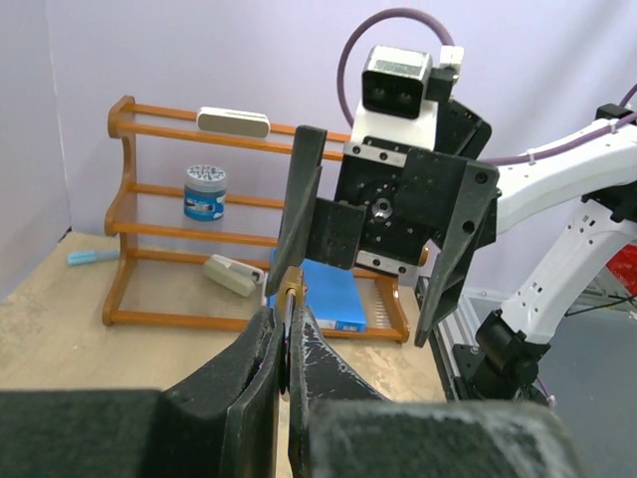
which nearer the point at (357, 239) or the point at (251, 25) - the point at (357, 239)
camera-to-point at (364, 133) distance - 310 millimetres
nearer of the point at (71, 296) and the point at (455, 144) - the point at (455, 144)
